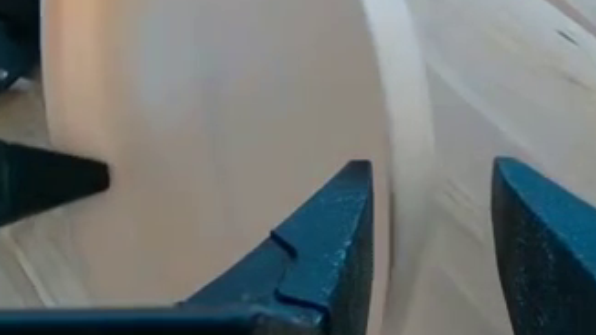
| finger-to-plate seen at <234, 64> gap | 10.7 centimeters |
